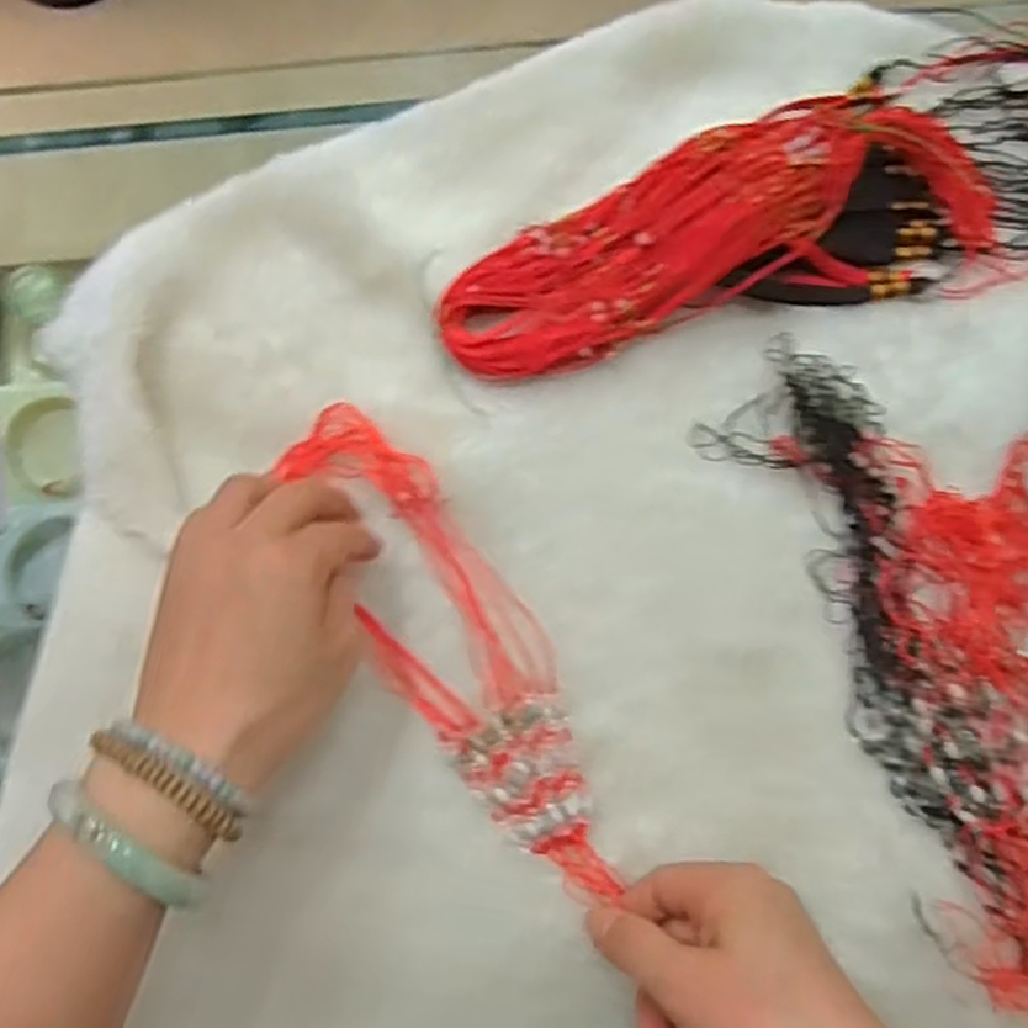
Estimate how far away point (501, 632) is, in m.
0.45
